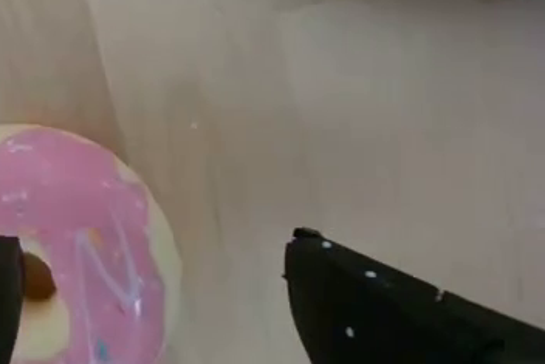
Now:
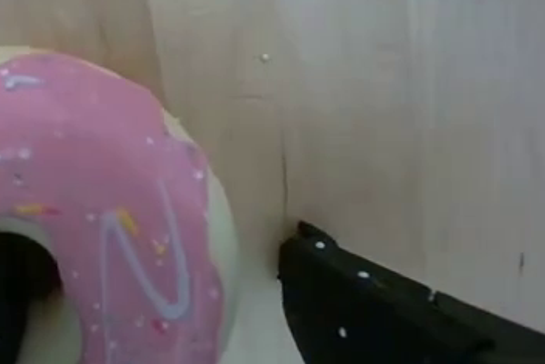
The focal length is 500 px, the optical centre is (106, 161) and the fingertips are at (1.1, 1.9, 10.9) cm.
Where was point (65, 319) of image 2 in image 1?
[58, 308]
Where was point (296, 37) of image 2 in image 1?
[213, 108]
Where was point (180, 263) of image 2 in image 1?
[130, 265]
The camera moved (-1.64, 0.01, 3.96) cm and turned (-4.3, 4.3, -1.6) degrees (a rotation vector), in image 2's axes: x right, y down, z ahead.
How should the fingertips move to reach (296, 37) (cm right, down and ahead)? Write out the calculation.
In image 1: (213, 108)
Lens distortion: small
With the camera's turn undone = (213, 108) rotated by (4.3, -4.3, 1.6) degrees = (177, 73)
Shift in x = 177 - 296 = -119 px
Pixels from centre = 177 - 106 = 71 px
Depth = (focal length * move right - pixels from centre * move ahead) / shift = (500 * (-1.64) - 71 * 3.96) / (-119) = (-820 - 281.16) / (-119) = -1101.16 / (-119) = 9.3 cm
Right of the camera = (x - centre x) * depth / focal length = (296 - 106) * 9.3 / 500 = 3.5 cm
Down from the camera = (y - centre y) * depth / focal length = (37 - 161) * 9.3 / 500 = -2.3 cm
From the fingertips = (right, down, depth) - fingertips = (3.5, -2.3, 9.3) - (1.1, 1.9, 10.9) = (2.4, -4.2, -1.6) cm
Would closing now pinch that exact spot? no
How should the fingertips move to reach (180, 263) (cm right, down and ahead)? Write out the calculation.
In image 1: (130, 265)
Lens distortion: small
With the camera's turn undone = (130, 265) rotated by (4.3, -4.3, 1.6) degrees = (90, 226)
Shift in x = 90 - 180 = -90 px
Pixels from centre = 90 - 106 = -16 px
Depth = (focal length * move right - pixels from centre * move ahead) / shift = (500 * (-1.64) - (-16) * 3.96) / (-90) = (-820 - (-63.36)) / (-90) = -756.64 / (-90) = 8.4 cm
Right of the camera = (x - centre x) * depth / focal length = (180 - 106) * 8.4 / 500 = 1.2 cm
Down from the camera = (y - centre y) * depth / focal length = (263 - 161) * 8.4 / 500 = 1.7 cm
From the fingertips = (right, down, depth) - fingertips = (1.2, 1.7, 8.4) - (1.1, 1.9, 10.9) = (0.1, -0.2, -2.5) cm
Would closing now pinch that exact spot? maybe
